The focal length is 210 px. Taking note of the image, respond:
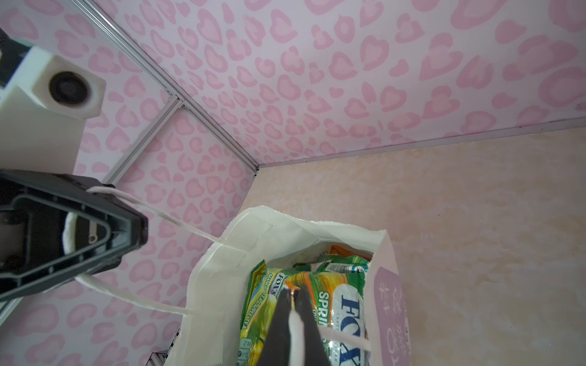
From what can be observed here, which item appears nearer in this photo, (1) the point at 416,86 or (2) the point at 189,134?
(1) the point at 416,86

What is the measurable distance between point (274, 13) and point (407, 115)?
36.9 centimetres

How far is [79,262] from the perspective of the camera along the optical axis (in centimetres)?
11.2

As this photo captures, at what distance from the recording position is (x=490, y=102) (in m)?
0.403

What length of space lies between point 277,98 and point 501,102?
1.650 ft

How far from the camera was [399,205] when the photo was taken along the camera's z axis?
1.501 ft

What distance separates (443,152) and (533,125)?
5.89 inches

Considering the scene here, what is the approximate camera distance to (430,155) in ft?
1.562

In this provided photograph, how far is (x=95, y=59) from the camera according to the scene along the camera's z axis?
0.591 meters

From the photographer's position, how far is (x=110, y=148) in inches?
24.15

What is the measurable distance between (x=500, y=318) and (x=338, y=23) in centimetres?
52.4

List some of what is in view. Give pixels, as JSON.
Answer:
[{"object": "white cord handle", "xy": [190, 228]}]

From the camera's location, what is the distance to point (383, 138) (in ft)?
1.878

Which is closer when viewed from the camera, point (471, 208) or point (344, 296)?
point (344, 296)

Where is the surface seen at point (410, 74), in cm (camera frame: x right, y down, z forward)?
(24.5, -21.1, 41.9)

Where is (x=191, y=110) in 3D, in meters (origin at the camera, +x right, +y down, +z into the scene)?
(-0.373, -0.258, 0.767)

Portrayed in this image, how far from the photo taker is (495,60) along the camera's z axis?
1.153 feet

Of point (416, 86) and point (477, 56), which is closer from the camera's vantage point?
point (477, 56)
